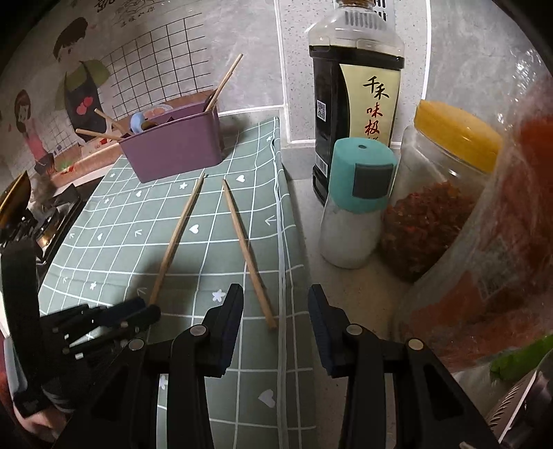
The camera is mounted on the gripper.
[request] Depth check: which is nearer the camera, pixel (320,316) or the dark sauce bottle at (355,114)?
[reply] Pixel (320,316) sits closer.
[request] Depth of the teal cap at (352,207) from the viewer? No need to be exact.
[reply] It's about 15 cm away.
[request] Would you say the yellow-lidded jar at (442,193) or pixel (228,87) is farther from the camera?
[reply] Pixel (228,87) is more distant.
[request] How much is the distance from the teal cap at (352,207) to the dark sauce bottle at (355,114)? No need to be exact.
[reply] About 9 cm apart.
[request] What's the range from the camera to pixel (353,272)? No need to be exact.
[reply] Its depth is about 20 cm.
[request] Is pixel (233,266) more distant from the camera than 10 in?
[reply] No.
